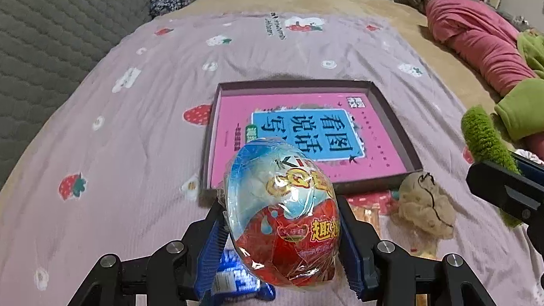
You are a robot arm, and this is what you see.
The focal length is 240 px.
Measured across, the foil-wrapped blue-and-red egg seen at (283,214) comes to 4.4 centimetres.
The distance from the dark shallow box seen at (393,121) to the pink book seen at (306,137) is 15.8 centimetres.
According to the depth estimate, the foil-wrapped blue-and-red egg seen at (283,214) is 8.2 centimetres from the camera.
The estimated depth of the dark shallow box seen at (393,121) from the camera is 38.6 centimetres.
